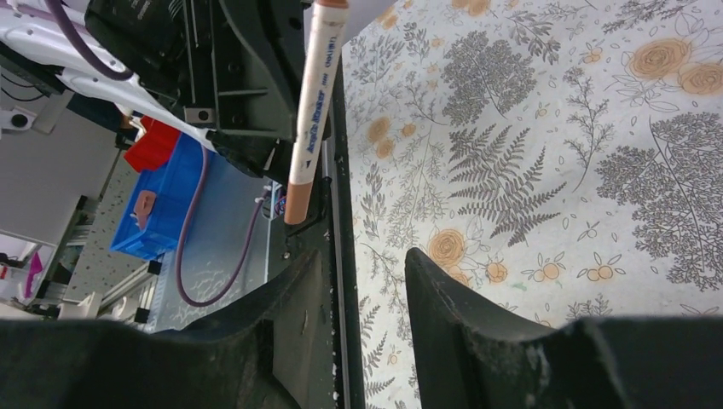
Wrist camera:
Operator: How far does pixel (619, 246) sit from pixel (253, 81)? I need it in m.
Robot: 0.273 meters
Operator: Looking at this photo, would you say pixel (627, 382) is nearer to the camera than pixel (619, 246)? True or false?
Robot: true
Operator: How far is it from pixel (317, 167) over to pixel (160, 219)? I need it in m.
Robot: 0.387 meters
Operator: From this vantage point, how far off is pixel (337, 373)? I need it in m.
Robot: 0.384 meters
Operator: ok so pixel (160, 219) and pixel (350, 315), which one is further away from the camera in this shot
Robot: pixel (160, 219)
Operator: From the camera's point of view, which is nearer: pixel (253, 81) or pixel (317, 167)?
Robot: pixel (253, 81)
